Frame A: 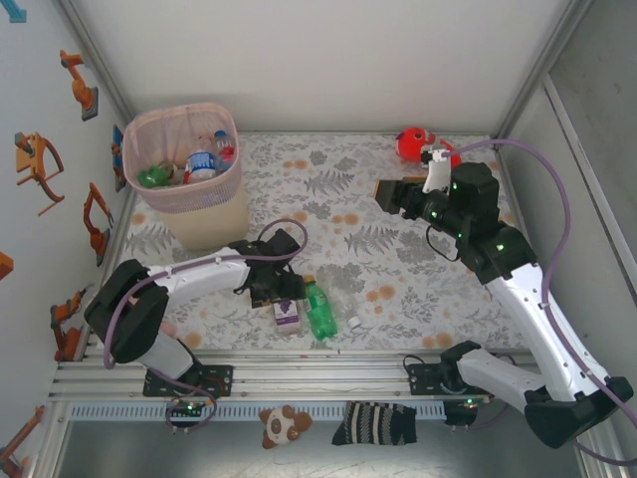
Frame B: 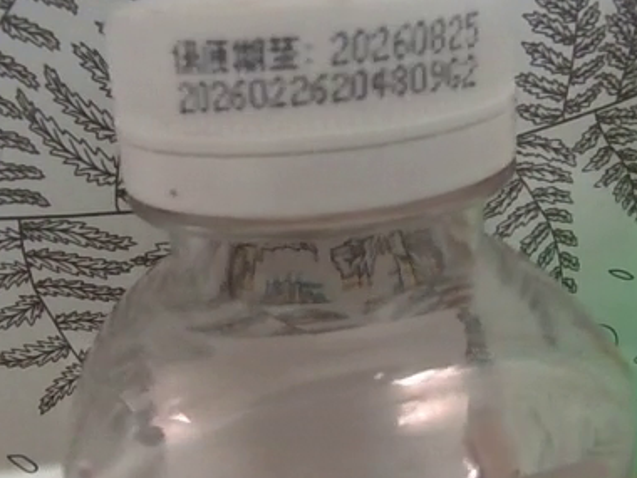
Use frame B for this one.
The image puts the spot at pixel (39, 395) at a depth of one hundred one millimetres.
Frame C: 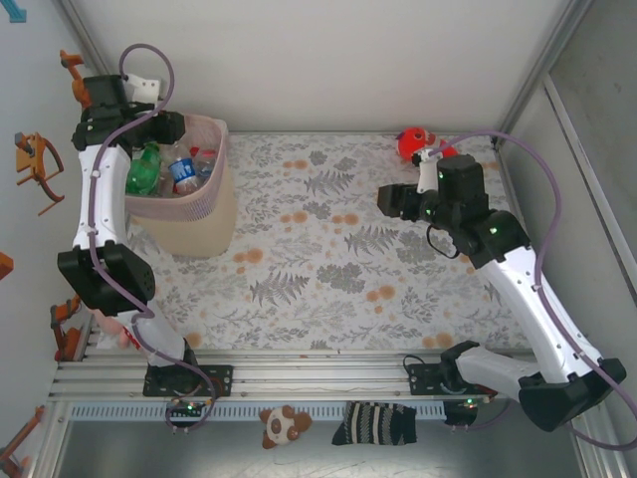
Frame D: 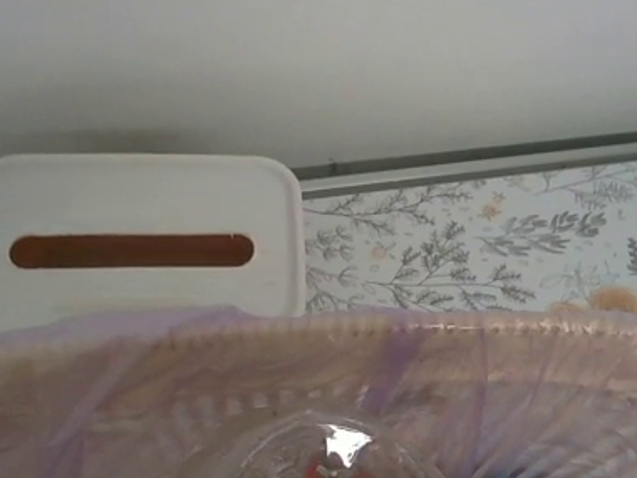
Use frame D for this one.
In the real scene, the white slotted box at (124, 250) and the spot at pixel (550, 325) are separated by two hundred eighty-eight millimetres, point to point.
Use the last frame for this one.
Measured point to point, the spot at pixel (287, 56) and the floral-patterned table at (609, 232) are two hundred seventy-eight millimetres apart.
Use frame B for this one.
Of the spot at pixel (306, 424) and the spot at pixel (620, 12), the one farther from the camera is the spot at pixel (620, 12).
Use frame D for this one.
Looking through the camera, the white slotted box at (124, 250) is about three hundred sixty-nine millimetres away.
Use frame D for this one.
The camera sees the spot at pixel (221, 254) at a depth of three hundred seventy-three millimetres.
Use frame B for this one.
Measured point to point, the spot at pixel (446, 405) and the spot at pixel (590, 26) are sixty-two millimetres apart.
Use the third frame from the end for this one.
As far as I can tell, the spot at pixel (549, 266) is one hundred eight millimetres from the camera.
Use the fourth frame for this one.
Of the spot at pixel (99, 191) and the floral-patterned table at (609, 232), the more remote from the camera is the floral-patterned table at (609, 232).
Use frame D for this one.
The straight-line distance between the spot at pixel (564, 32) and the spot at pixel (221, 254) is three hundred millimetres.
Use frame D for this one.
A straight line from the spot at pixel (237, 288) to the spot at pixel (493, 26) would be two hundred sixty-two millimetres long.
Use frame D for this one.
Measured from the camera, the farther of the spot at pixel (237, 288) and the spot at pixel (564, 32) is the spot at pixel (564, 32).
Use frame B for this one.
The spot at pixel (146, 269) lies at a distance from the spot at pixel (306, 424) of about forty-three millimetres.
